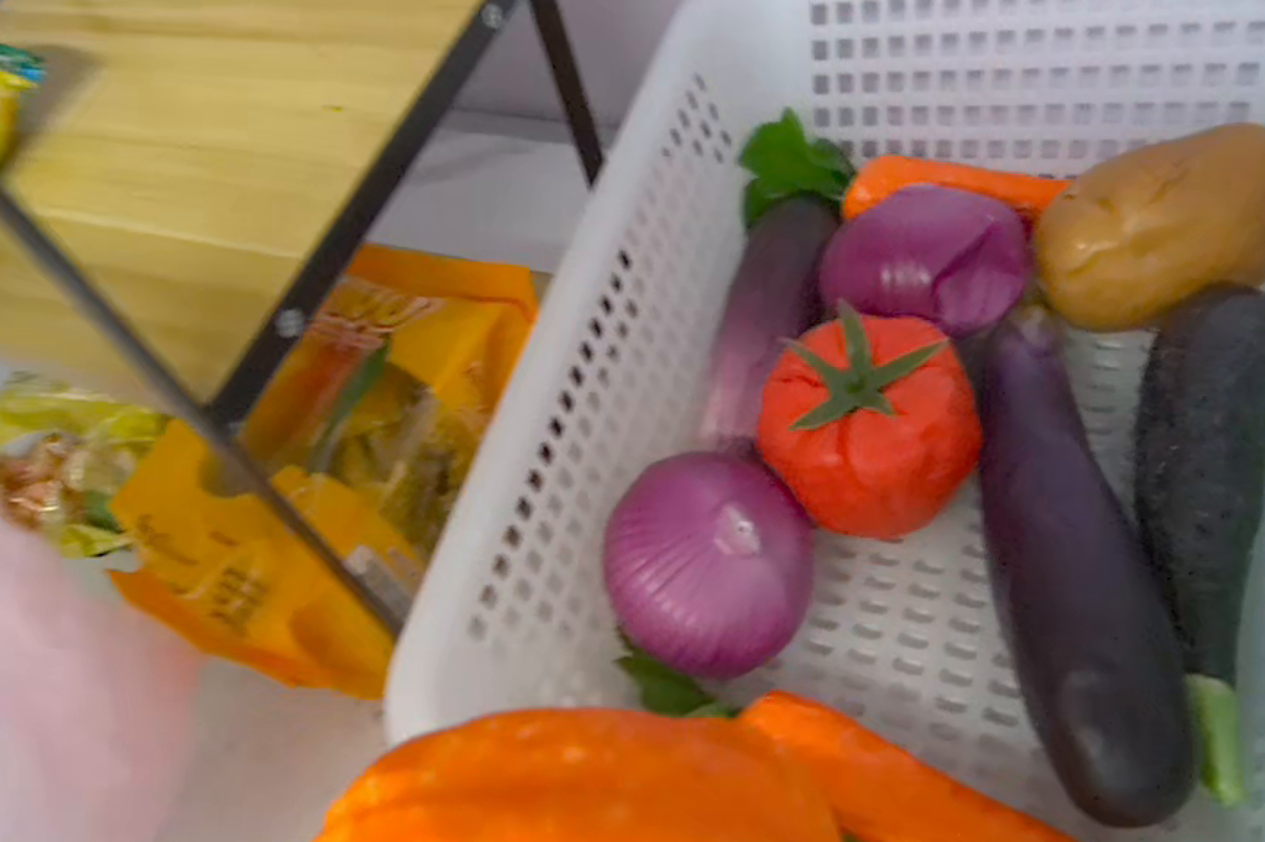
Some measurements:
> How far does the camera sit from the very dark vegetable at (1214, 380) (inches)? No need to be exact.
13 inches
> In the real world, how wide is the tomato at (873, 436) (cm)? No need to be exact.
7 centimeters
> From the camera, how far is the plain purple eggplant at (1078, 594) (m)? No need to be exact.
0.29 meters
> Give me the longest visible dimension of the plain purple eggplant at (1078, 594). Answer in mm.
171 millimeters
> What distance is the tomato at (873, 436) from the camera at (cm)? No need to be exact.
32 centimeters
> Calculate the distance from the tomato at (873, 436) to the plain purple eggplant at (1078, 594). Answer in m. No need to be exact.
0.08 meters
